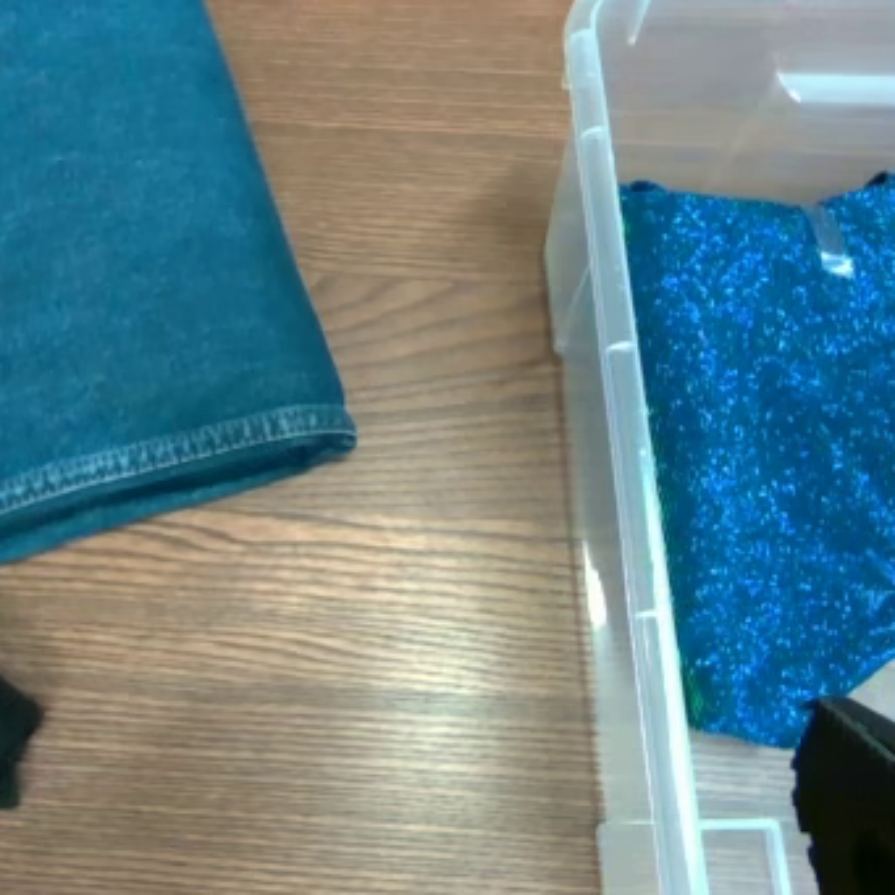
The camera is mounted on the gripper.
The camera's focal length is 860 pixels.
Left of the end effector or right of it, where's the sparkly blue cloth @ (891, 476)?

right

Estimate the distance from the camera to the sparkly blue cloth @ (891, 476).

331 millimeters

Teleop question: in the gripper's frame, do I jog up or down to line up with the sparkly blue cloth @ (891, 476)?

down

